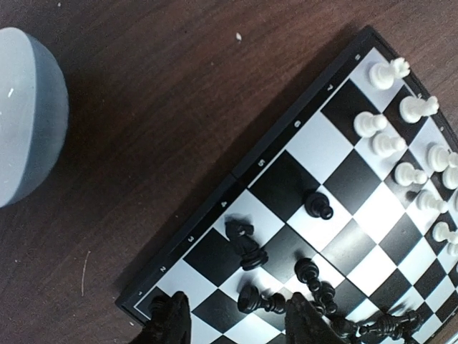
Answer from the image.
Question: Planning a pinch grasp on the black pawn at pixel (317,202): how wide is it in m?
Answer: 0.014 meters.

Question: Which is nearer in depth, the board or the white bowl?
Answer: The white bowl.

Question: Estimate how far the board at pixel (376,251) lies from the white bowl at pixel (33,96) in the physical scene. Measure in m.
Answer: 0.231 meters.

